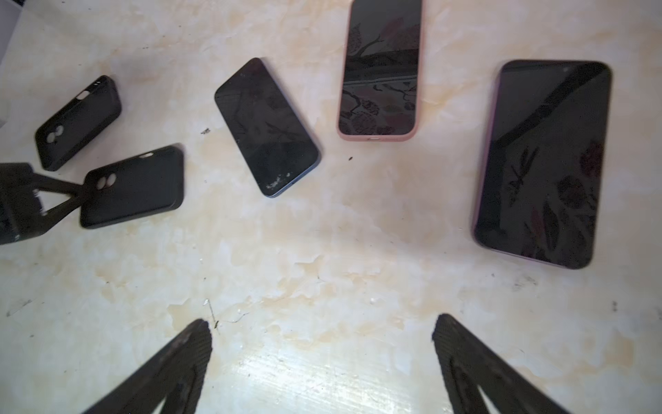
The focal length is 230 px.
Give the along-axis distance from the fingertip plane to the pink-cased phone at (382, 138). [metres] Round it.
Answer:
0.15 metres
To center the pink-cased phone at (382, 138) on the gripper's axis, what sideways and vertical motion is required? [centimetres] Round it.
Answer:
right by 6 centimetres, then up by 4 centimetres
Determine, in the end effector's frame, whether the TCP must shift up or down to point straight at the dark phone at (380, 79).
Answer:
up
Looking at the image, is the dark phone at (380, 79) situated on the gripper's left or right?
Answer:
right
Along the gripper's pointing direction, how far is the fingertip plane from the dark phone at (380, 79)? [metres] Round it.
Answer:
0.18 metres
